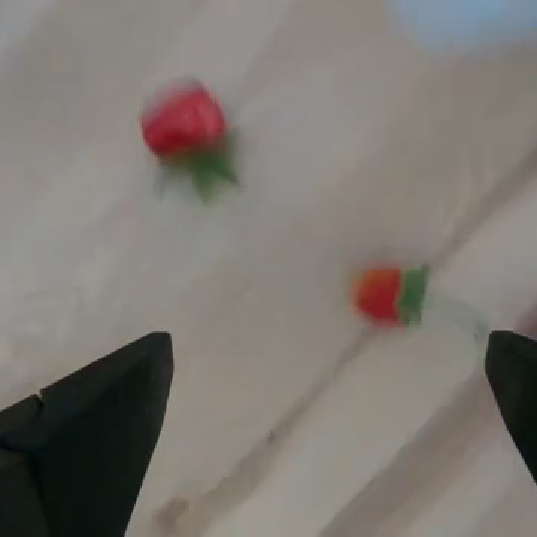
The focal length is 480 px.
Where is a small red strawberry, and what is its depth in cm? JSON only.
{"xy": [185, 124], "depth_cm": 17.7}
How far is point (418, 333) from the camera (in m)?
0.21
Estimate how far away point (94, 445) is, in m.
0.07
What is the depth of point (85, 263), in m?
0.21
